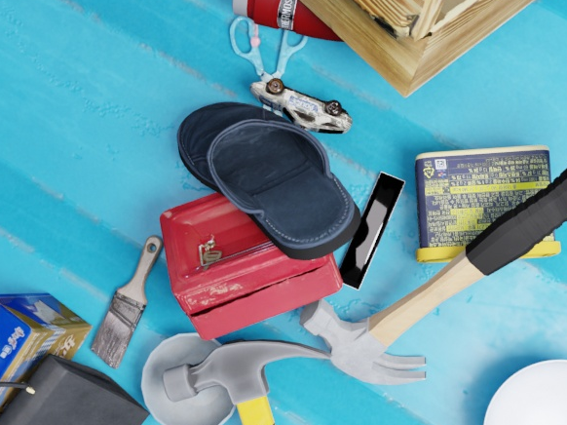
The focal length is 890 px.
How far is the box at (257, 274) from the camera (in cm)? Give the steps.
Edge pixels: (183, 312), (334, 256)
True span ~ 16.0 cm
Span in the image = sqrt((334 - 183)**2 + (312 - 256)**2) = 161 px
Depth = focal length * true span / span in the image = 890 * 16.0 / 161 = 88.4 cm
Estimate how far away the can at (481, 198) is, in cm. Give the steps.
Edge pixels: (415, 180), (552, 180)
True span ~ 13.6 cm
Span in the image = 552 - 415 = 137 px
Depth = focal length * true span / span in the image = 890 * 13.6 / 137 = 88.4 cm
